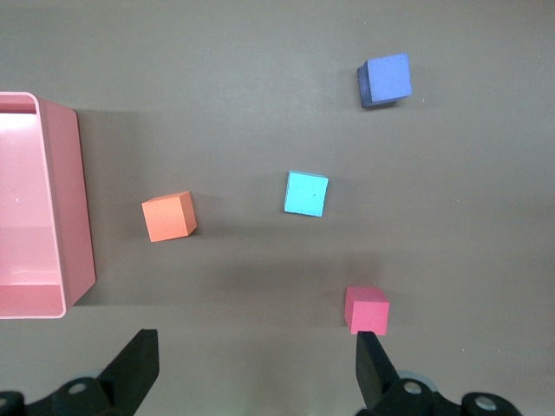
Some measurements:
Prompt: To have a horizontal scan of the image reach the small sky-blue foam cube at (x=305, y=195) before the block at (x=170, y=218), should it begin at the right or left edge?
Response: Right.

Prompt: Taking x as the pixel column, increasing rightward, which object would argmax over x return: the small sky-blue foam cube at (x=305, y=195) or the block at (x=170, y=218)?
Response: The small sky-blue foam cube.

